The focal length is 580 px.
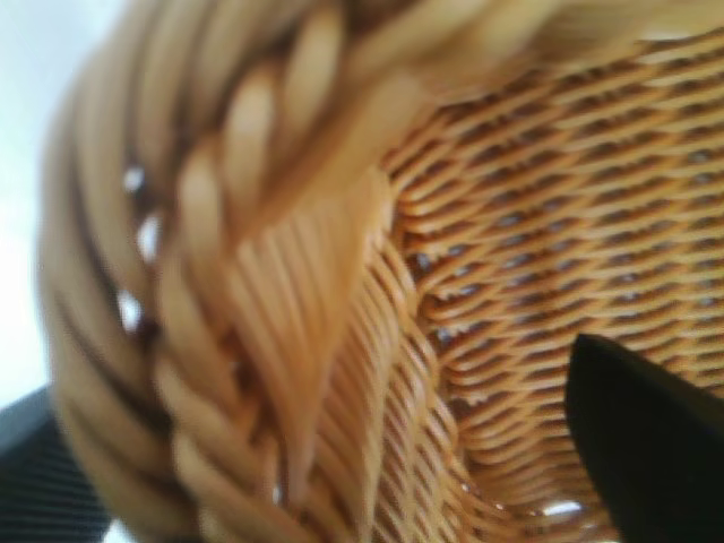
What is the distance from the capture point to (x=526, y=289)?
148 millimetres

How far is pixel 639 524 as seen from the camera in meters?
0.098

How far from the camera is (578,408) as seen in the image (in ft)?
0.393

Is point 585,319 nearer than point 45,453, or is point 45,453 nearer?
point 45,453

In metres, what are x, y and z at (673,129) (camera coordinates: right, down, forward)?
(0.071, -0.030, 0.137)

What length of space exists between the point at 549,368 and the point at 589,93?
0.228 ft

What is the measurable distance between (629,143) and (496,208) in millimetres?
34

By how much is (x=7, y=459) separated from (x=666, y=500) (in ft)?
0.305

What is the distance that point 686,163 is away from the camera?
140mm

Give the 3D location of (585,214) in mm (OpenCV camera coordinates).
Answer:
(53, -10, 142)

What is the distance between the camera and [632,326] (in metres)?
0.154

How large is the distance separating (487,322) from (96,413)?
0.096m

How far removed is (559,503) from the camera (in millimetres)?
172

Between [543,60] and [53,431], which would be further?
[543,60]

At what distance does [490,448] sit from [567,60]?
0.332 ft

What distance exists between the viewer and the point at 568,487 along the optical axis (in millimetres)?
170

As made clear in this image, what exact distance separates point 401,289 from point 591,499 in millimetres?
91

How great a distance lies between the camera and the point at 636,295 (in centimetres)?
15.1

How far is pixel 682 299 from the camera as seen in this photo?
6.01 inches

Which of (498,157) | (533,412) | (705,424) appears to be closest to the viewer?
(705,424)

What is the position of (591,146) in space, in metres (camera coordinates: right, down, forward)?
(0.052, -0.026, 0.137)

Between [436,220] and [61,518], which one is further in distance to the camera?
[436,220]

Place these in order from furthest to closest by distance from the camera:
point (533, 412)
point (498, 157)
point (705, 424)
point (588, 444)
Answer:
point (533, 412) > point (498, 157) > point (588, 444) > point (705, 424)
